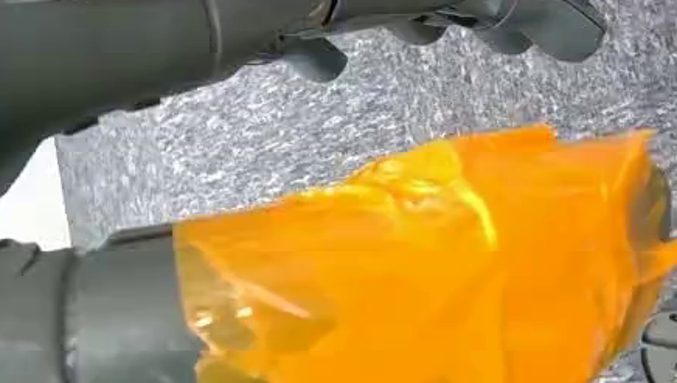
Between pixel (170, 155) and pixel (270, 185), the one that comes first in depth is pixel (270, 185).
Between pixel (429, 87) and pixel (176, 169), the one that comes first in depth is pixel (429, 87).
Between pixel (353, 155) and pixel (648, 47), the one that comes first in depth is pixel (648, 47).
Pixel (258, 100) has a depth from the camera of 37.0 inches.
